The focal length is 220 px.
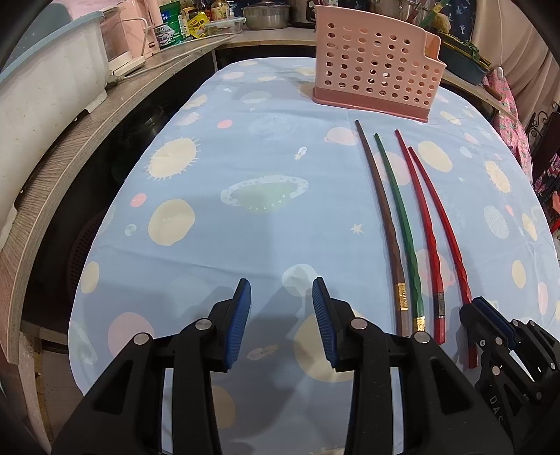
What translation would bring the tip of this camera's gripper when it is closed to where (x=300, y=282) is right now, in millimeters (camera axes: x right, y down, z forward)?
(14, 3, 11)

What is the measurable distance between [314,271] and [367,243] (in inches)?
1.84

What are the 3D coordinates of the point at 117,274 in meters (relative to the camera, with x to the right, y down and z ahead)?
(-0.143, 0.042, 0.145)

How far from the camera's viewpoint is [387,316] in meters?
0.12

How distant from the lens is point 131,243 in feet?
0.53

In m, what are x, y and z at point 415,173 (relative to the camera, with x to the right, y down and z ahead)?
(0.139, -0.055, 0.185)

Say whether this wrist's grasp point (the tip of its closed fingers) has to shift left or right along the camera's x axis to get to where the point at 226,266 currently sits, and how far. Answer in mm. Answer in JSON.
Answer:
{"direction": "left", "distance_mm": 38}

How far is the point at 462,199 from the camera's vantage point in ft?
0.56

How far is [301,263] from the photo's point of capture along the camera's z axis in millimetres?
149

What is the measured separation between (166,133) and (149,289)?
0.692 ft

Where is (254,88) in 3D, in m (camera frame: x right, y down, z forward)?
(-0.042, -0.224, 0.295)

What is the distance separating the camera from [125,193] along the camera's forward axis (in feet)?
0.64

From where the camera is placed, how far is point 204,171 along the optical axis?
0.20m

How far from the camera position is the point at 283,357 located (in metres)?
0.12

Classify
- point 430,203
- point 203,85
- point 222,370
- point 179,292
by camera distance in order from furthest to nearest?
1. point 203,85
2. point 430,203
3. point 179,292
4. point 222,370

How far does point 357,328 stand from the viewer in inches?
2.84

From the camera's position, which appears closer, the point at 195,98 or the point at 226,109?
the point at 226,109

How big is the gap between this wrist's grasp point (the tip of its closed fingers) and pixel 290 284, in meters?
0.01

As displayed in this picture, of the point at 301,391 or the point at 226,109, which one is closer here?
the point at 301,391

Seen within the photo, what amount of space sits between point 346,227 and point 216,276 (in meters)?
0.10

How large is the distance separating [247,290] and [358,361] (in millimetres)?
70

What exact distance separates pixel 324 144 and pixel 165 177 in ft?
0.56

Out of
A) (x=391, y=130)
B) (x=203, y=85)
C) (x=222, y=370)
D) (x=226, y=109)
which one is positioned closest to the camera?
(x=222, y=370)

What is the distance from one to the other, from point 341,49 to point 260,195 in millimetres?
211

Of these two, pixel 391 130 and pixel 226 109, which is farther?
pixel 226 109

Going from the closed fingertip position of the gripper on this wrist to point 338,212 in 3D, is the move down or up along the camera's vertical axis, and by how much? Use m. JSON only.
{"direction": "up", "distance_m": 0.046}

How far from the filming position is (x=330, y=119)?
237mm
